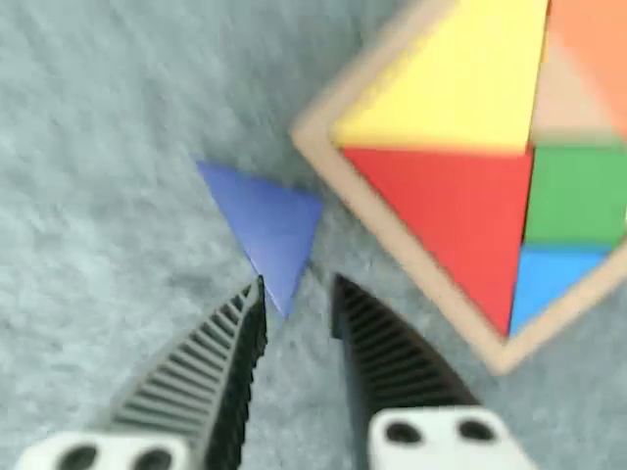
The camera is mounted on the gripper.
In camera coordinates, the point at (383, 30) has a depth of 153 mm.
In camera coordinates, the blue triangle near (265, 220) has a depth of 164 mm.
In camera coordinates, the point at (511, 42) has a depth of 144 mm.
In camera coordinates, the point at (168, 329) has a depth of 178 mm.
In camera coordinates, the point at (543, 147) has a depth of 153 mm.
In camera coordinates, the point at (40, 87) has a depth of 159 mm.
Measured in 3D, the distance from the point at (168, 329) to the point at (511, 42) is 162 mm.
Measured from the camera, the point at (294, 253) is 165 mm away.
